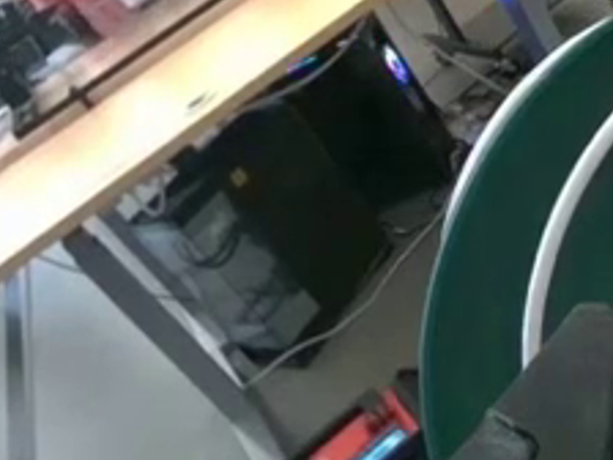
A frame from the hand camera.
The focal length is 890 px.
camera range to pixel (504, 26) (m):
2.99
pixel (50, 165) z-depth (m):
2.08
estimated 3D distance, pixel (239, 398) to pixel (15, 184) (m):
0.69
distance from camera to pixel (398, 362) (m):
2.15
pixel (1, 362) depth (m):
3.73
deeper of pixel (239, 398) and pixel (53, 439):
pixel (53, 439)
